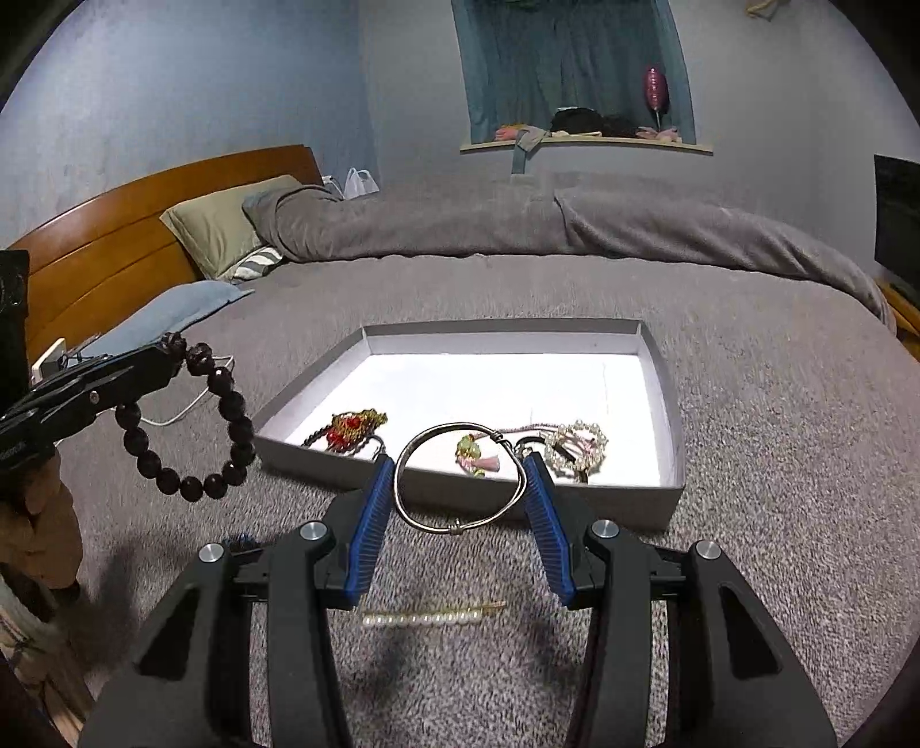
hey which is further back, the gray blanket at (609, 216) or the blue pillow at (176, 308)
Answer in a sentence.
The blue pillow sits farther back.

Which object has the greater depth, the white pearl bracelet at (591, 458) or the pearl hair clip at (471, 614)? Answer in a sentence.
That's the white pearl bracelet.

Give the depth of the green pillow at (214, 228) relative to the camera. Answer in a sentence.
The depth is 99.8 centimeters.

